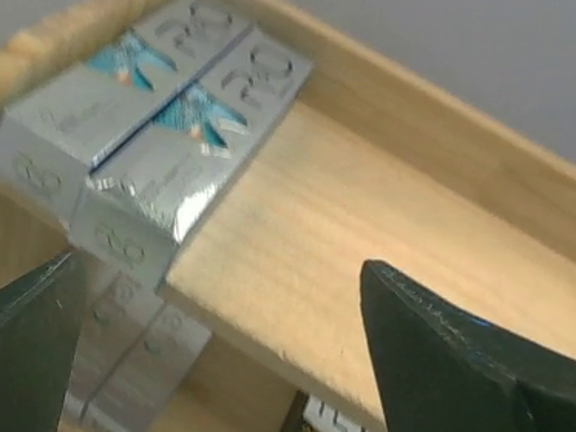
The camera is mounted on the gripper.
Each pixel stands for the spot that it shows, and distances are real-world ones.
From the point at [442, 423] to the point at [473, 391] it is 1.4 centimetres.
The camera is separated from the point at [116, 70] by 30.0 centimetres.
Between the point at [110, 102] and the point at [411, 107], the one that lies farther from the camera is the point at [411, 107].
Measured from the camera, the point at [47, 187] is 26.0 centimetres away.
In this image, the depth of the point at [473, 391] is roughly 8.4 centimetres.
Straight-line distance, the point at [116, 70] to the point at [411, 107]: 19.0 centimetres.
